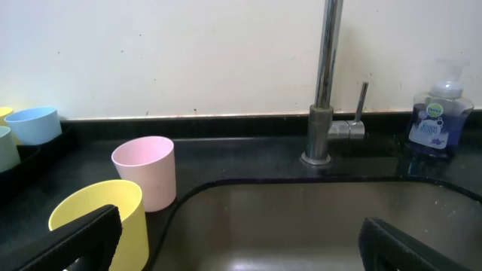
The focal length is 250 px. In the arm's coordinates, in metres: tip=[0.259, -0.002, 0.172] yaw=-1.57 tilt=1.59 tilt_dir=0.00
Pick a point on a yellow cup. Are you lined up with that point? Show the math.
Yellow cup: pixel (117, 192)
Spot straight below the gripper: below the picture
Offset right in the picture ≈ -0.138 m
Offset up in the picture ≈ 0.131 m
Picture right, in the arm's axes = (cos(yaw), sin(yaw)) = (cos(-1.57), sin(-1.57)) = (0.001, -1.000)
Picture up, in the arm's axes = (-sin(yaw), cos(yaw)) = (1.000, 0.001)
Move = offset right × picture right + offset up × picture up = -0.138 × (0.001, -1.000) + 0.131 × (1.000, 0.001) = (0.131, 0.138) m
Goal = tip + move = (0.259, -0.002) + (0.131, 0.138) = (0.390, 0.136) m
Distance to move = √(0.131² + 0.138²) = 0.190 m
Lined up (within 0.02 m)? 0.190 ≥ 0.02, so no
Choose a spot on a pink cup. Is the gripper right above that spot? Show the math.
Pink cup: pixel (143, 157)
Spot straight below the gripper: below the picture
Offset right in the picture ≈ -0.146 m
Offset up in the picture ≈ 0.219 m
Picture right, in the arm's axes = (cos(yaw), sin(yaw)) = (cos(-1.57), sin(-1.57)) = (0.001, -1.000)
Picture up, in the arm's axes = (-sin(yaw), cos(yaw)) = (1.000, 0.001)
Move = offset right × picture right + offset up × picture up = -0.146 × (0.001, -1.000) + 0.219 × (1.000, 0.001) = (0.219, 0.146) m
Goal = tip + move = (0.259, -0.002) + (0.219, 0.146) = (0.478, 0.144) m
Distance to move = √(0.219² + 0.146²) = 0.263 m
Lined up (within 0.02 m)? 0.263 ≥ 0.02, so no
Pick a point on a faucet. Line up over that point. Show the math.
Faucet: pixel (325, 129)
Spot straight below the gripper: below the picture
Offset right in the picture ≈ 0.122 m
Offset up in the picture ≈ 0.281 m
Picture right, in the arm's axes = (cos(yaw), sin(yaw)) = (cos(-1.57), sin(-1.57)) = (0.001, -1.000)
Picture up, in the arm's axes = (-sin(yaw), cos(yaw)) = (1.000, 0.001)
Move = offset right × picture right + offset up × picture up = 0.122 × (0.001, -1.000) + 0.281 × (1.000, 0.001) = (0.281, -0.122) m
Goal = tip + move = (0.259, -0.002) + (0.281, -0.122) = (0.540, -0.124) m
Distance to move = √(0.281² + (-0.122)²) = 0.306 m
Lined up to begin with (within 0.02 m)? 0.306 ≥ 0.02, so no
